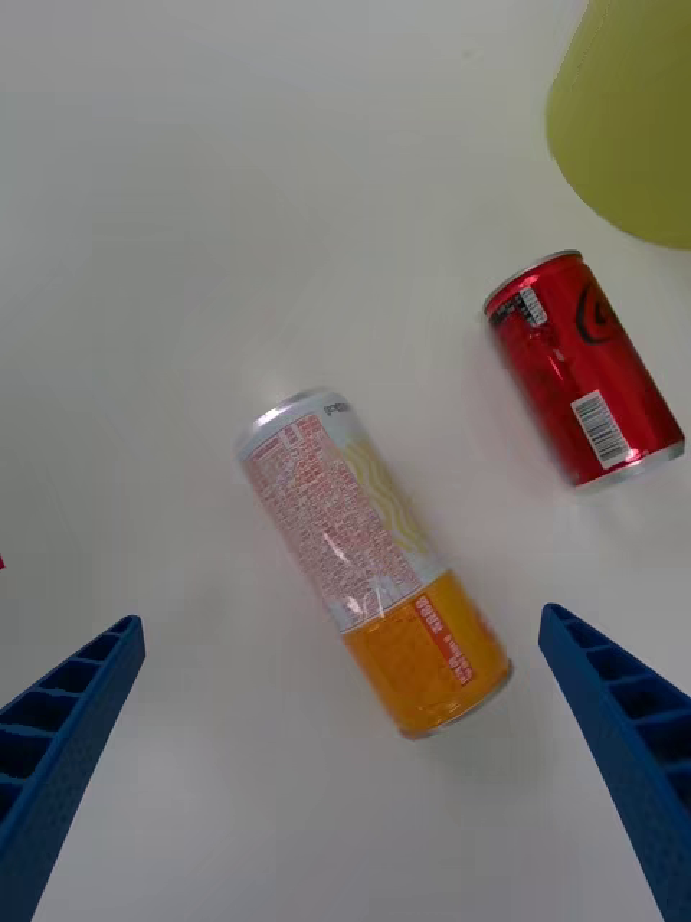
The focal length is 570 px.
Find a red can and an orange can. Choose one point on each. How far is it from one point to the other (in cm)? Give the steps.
Red can: at (583, 368), depth ~ 24.5 cm
Orange can: at (375, 562), depth ~ 20.4 cm
Gap in the image plane ~ 12.1 cm
Depth gap = 24.5 - 20.4 = 4.1 cm
Total distance = sqrt(gap in the image plane**2 + depth gap**2) = sqrt(12.1**2 + 4.1**2) = 12.8 cm
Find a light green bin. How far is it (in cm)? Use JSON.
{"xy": [632, 115], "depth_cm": 28.0}
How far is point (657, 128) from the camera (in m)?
0.28
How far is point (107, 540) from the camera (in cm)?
24.2
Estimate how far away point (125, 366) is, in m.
0.27
